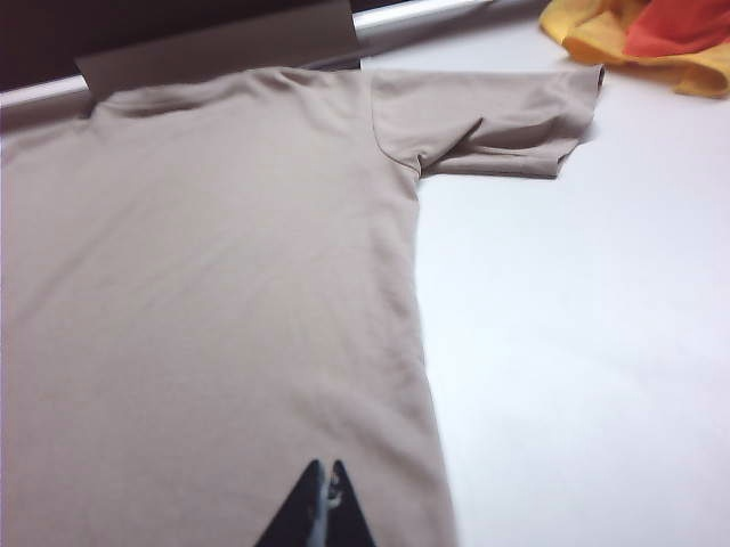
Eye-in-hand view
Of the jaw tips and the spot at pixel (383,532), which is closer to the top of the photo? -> the jaw tips
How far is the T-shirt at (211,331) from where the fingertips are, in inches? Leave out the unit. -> 11.5
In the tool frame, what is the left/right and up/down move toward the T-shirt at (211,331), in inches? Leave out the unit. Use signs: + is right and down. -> [-4.3, 5.7]
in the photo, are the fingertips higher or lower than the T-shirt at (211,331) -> lower
